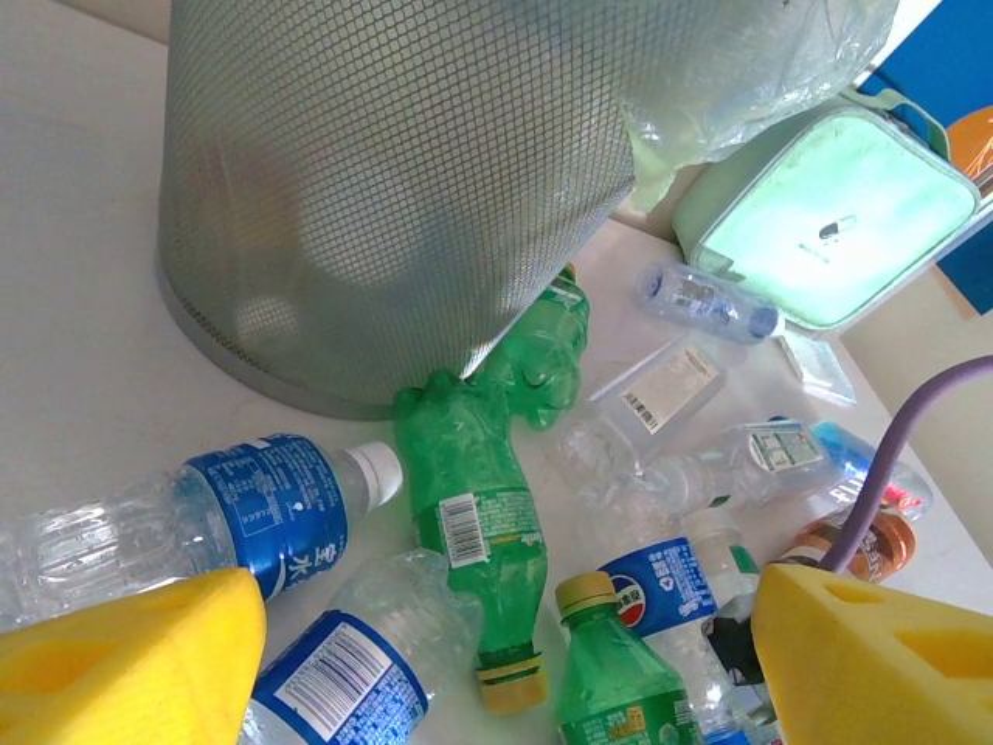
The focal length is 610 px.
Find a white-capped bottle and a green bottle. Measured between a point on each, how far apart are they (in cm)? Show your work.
White-capped bottle: pixel (267, 505), depth ~ 22.7 cm
Green bottle: pixel (470, 495), depth ~ 28.3 cm
Offset across the image ~ 7.4 cm
Depth offset = 28.3 - 22.7 = 5.6 cm
Distance = sqrt(offset across the image**2 + depth offset**2) = sqrt(7.4**2 + 5.6**2) = 9.3 cm
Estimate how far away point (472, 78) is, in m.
0.193
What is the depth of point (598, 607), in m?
0.299
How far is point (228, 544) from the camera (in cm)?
21.6
